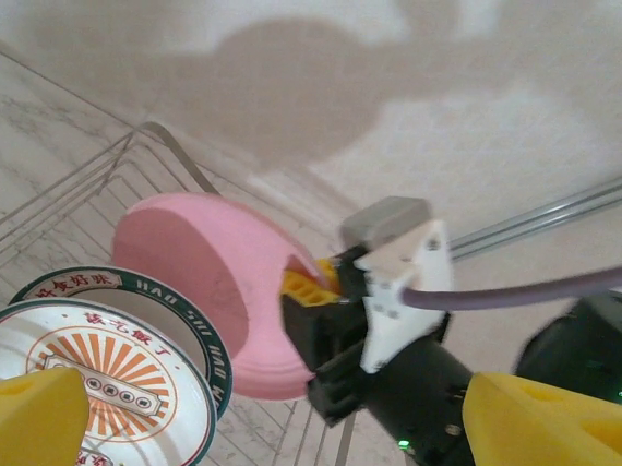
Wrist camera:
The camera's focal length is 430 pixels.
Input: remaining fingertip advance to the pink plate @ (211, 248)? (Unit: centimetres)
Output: 20 centimetres.
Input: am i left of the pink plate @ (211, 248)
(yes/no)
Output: No.
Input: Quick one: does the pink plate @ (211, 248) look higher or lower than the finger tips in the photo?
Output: Higher.
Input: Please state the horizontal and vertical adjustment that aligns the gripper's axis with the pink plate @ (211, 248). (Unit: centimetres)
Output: Left by 5 centimetres, then down by 7 centimetres.
